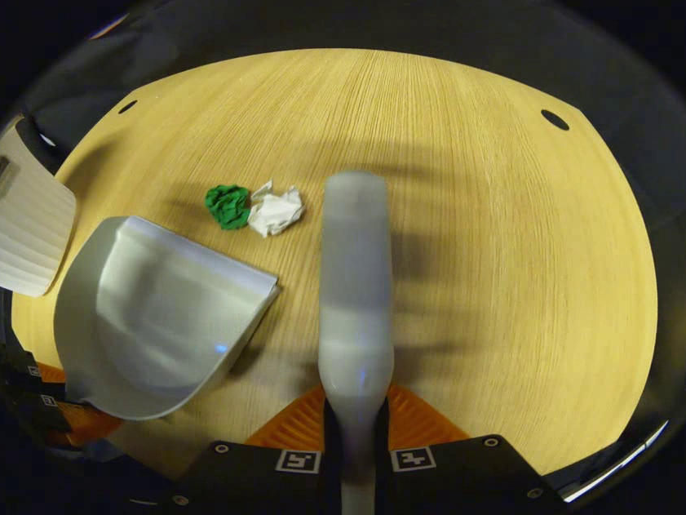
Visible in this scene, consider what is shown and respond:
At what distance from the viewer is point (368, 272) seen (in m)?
0.12

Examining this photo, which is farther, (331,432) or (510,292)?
(510,292)

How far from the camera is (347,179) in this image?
13.7 centimetres

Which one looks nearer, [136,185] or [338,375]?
[338,375]

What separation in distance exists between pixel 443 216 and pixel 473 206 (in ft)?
0.10

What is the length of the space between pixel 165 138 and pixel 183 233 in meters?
0.17

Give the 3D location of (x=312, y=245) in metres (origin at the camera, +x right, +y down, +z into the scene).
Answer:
(-0.022, -0.010, 0.185)

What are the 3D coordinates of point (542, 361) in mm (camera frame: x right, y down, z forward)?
(156, 90, 144)

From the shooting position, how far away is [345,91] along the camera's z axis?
240 mm

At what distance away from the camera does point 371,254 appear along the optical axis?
12.4 centimetres

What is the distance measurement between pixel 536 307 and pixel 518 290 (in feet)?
0.08

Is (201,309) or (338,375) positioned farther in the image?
(201,309)

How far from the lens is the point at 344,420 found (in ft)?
0.33

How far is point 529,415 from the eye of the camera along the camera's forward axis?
0.426ft

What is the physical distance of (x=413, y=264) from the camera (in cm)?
17.5

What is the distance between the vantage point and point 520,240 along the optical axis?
174 millimetres

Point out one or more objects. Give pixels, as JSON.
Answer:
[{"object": "white ribbed garbage bin", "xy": [24, 229]}]

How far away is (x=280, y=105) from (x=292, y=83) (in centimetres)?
5.9
